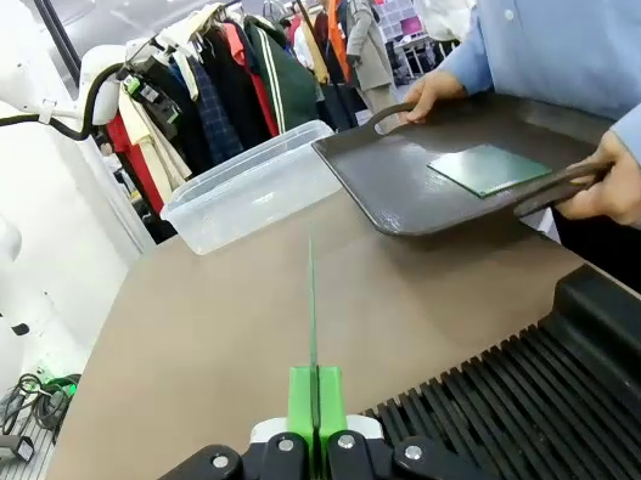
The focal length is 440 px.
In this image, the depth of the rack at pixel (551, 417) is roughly 21.0 centimeters.
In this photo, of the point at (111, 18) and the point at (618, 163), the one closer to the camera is the point at (618, 163).
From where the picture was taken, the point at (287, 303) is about 49.2 centimeters away.
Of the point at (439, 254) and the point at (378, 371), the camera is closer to the point at (378, 371).
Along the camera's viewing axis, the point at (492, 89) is 61.8 centimeters out.
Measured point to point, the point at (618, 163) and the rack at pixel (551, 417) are 18.9 centimeters apart.
